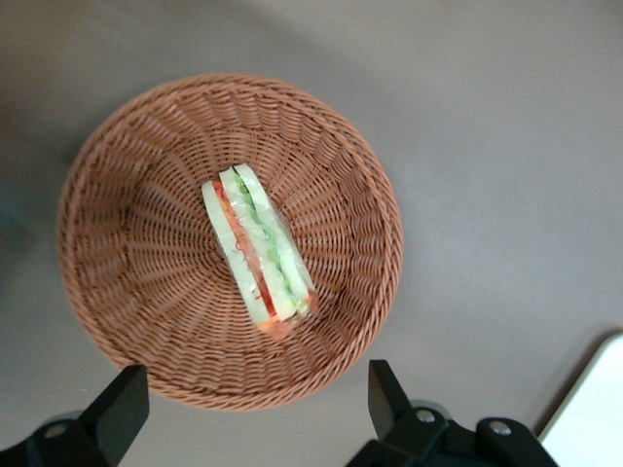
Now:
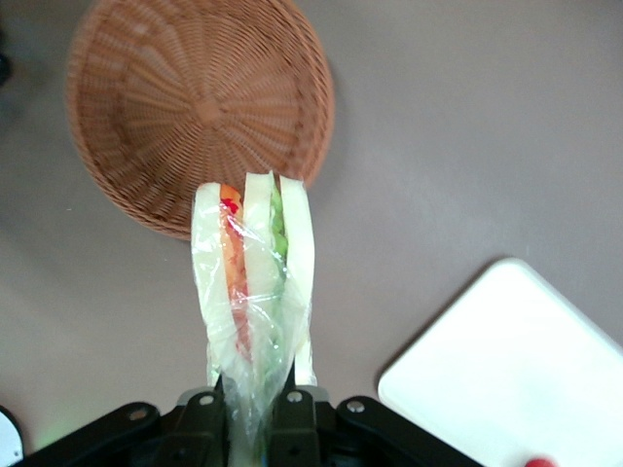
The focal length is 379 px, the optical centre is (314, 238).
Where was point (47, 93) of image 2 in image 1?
[30, 260]
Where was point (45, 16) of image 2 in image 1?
[13, 171]
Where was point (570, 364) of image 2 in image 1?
out of view
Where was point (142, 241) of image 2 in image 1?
[181, 407]
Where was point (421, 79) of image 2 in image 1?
[482, 150]
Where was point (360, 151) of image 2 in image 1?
[425, 247]
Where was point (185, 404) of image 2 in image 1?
on the gripper
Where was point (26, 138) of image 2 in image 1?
[14, 318]
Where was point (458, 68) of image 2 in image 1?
[522, 129]
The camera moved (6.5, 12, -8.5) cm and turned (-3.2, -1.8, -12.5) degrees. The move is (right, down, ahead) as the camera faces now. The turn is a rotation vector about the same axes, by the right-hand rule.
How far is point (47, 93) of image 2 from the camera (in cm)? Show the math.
Same point in image 1: (30, 260)
Lens distortion: small
Without the rotation = (30, 260) rotated by (3.2, 1.8, 12.5) degrees = (52, 179)
Disparity in y = 179 − 93 = 86 px
Pixels from centre = 179 − 238 = -59 px
Depth = (focal length × move down − pixels from centre × move ahead) / disparity = (379 × 12 − (-59) × (-8.5)) / 86 = (4548 − 501.5) / 86 = 4046.5 / 86 = 47.1 cm
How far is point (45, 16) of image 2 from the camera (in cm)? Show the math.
Same point in image 1: (13, 171)
Lens distortion: small
Without the rotation = (13, 171) rotated by (3.2, 1.8, 12.5) degrees = (51, 89)
Disparity in y = 89 − 16 = 73 px
Pixels from centre = 89 − 238 = -149 px
Depth = (focal length × move down − pixels from centre × move ahead) / disparity = (379 × 12 − (-149) × (-8.5)) / 73 = (4548 − 1266.5) / 73 = 3281.5 / 73 = 45.0 cm
